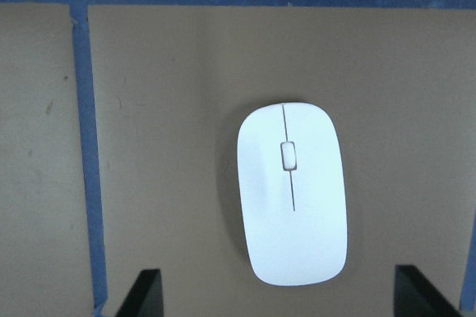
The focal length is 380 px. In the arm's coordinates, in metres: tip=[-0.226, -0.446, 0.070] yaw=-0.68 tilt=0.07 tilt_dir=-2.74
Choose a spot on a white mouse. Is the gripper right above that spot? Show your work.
White mouse: pixel (291, 204)
Going straight down, the gripper lands at: (271, 224)
Error right in the picture ≈ 0.011 m
Error up in the picture ≈ 0.012 m
Picture right, in the arm's axes = (cos(yaw), sin(yaw)) = (cos(-0.68), sin(-0.68)) = (0.778, -0.629)
Picture up, in the arm's axes = (-sin(yaw), cos(yaw)) = (0.629, 0.778)
Move = error right * picture right + error up * picture up = 0.011 * (0.778, -0.629) + 0.012 * (0.629, 0.778) = (0.016, 0.002) m
Goal = tip + move = (-0.226, -0.446) + (0.016, 0.002) = (-0.210, -0.444) m
Length of the move = sqrt(0.016^2 + 0.002^2) = 0.016 m
Lined up (within 0.02 m)? 0.016 < 0.02, so yes
